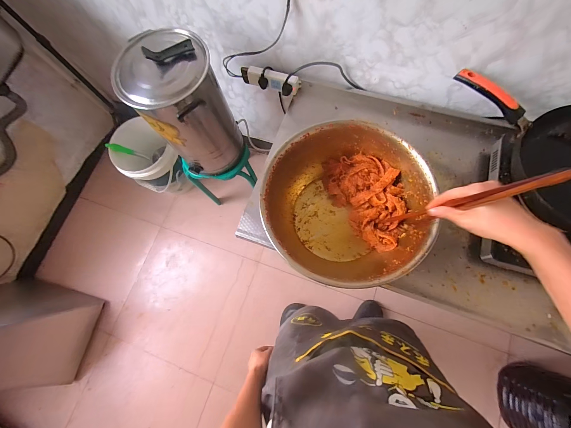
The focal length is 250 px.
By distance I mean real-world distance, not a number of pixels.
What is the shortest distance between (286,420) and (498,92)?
784 mm

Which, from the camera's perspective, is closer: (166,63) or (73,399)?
(166,63)

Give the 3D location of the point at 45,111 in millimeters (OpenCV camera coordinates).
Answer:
(-1286, -549, 1354)

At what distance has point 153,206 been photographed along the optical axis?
1552 mm

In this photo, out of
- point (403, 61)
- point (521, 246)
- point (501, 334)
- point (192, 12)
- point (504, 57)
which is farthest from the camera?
point (501, 334)

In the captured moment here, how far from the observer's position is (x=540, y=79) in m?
0.616

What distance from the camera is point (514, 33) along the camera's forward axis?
54.5 cm

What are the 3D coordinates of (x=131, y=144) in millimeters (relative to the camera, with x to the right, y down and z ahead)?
(-869, -393, 1424)

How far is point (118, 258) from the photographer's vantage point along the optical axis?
148.4cm

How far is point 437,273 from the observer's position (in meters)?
0.666

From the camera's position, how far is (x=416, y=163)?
596 mm

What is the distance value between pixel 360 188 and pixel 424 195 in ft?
0.529

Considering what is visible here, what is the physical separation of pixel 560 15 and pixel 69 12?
1684mm

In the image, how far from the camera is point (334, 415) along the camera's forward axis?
0.225 meters

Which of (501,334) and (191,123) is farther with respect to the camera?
(501,334)

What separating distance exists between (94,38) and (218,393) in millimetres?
1826

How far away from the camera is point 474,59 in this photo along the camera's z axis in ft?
2.050

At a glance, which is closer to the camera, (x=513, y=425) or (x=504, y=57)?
(x=504, y=57)

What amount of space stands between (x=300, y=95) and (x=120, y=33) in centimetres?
79.0

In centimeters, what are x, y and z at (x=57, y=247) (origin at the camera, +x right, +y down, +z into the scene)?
(-138.8, 20.4, 153.4)

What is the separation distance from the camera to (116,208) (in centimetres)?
157.6

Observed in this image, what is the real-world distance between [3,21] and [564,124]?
1.883 meters

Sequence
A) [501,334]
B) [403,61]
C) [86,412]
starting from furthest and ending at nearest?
[86,412] > [501,334] > [403,61]
